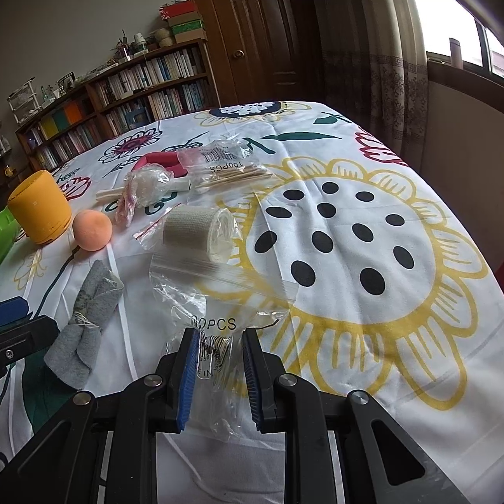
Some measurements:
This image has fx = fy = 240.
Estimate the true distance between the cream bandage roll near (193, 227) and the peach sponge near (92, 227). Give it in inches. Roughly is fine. 4 inches
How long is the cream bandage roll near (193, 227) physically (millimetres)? 47 millimetres
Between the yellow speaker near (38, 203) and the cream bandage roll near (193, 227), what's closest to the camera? The cream bandage roll
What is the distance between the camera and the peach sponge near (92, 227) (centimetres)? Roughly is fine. 19 centimetres
